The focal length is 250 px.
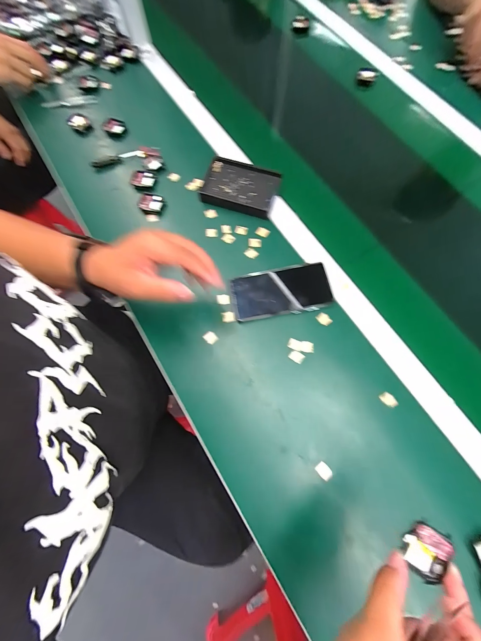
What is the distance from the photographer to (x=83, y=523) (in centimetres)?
23.3

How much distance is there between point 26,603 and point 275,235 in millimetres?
500

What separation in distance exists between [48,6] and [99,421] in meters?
0.941

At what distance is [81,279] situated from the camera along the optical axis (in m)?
0.314

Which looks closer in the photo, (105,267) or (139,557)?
(105,267)

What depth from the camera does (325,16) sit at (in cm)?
67.5

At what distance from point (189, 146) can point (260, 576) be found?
4.385ft

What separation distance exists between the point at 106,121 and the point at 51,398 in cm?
58.4

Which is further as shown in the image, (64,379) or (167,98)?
(167,98)

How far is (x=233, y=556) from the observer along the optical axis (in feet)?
1.516

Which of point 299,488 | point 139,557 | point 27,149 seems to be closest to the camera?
point 299,488

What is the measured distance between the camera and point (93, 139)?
525mm

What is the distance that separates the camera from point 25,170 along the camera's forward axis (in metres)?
0.745

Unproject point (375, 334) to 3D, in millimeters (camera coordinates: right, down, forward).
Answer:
(218, 23, 408)

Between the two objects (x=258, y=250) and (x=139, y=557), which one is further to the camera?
(x=139, y=557)

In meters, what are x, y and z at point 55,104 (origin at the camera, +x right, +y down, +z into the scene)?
(-0.405, -0.472, 0.553)

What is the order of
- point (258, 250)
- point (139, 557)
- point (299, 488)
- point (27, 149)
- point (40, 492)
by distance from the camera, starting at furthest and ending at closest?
point (139, 557) > point (27, 149) > point (258, 250) > point (299, 488) > point (40, 492)

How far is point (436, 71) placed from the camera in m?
0.603

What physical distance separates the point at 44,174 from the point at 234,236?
27.91 inches

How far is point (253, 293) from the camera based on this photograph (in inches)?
16.36

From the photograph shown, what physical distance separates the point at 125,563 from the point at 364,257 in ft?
3.937

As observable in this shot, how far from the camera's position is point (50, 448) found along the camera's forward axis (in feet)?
0.705

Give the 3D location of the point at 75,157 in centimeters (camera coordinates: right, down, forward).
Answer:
(-33.4, -33.0, 51.3)
